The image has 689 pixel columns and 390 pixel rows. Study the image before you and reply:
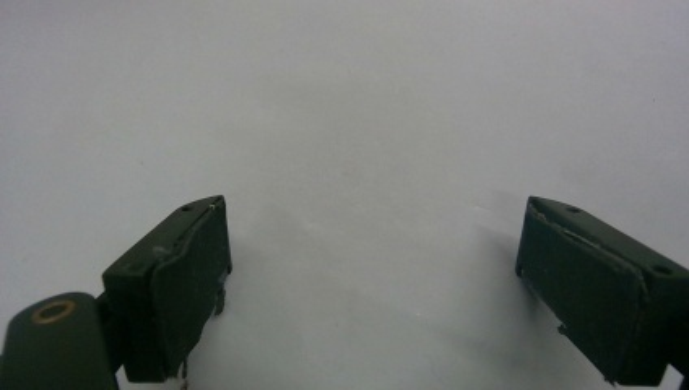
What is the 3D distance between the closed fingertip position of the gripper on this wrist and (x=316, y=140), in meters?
0.04

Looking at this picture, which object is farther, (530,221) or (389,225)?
(389,225)

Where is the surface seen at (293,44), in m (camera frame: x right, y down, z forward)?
(-0.021, -0.064, 0.149)

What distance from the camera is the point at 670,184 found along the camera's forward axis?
120 millimetres

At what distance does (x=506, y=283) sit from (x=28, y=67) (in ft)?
0.64

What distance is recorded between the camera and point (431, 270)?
0.344 feet

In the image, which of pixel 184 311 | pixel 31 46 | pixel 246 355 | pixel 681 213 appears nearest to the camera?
pixel 184 311

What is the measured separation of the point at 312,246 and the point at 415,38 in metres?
0.10

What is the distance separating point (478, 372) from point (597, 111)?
0.11 metres

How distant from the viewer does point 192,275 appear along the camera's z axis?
0.07 metres

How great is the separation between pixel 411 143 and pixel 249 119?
0.06 metres

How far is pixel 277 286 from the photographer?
4.02 inches

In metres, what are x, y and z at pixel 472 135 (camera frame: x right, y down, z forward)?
(0.047, -0.021, 0.128)

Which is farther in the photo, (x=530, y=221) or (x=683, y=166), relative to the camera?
(x=683, y=166)

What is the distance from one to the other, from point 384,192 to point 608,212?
7.3cm

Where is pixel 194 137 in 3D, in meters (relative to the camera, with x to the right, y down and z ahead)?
(-0.054, -0.021, 0.126)

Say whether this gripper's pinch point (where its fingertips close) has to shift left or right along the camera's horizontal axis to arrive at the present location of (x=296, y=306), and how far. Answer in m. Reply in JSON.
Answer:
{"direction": "left", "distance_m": 0.022}

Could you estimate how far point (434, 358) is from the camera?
94mm

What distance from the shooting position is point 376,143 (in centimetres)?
12.6

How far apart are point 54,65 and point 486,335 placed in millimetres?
186

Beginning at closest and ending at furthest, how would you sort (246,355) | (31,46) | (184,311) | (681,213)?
(184,311) → (246,355) → (681,213) → (31,46)

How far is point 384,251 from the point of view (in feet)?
0.35

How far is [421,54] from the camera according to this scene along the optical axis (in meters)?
0.15

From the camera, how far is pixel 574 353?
3.70 inches

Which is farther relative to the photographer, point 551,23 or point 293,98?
point 551,23

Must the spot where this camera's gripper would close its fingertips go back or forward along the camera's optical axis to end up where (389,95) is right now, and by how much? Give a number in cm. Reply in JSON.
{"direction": "forward", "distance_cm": 2.4}

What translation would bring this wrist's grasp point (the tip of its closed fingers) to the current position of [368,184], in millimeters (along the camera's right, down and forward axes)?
(-1, -10, 6)
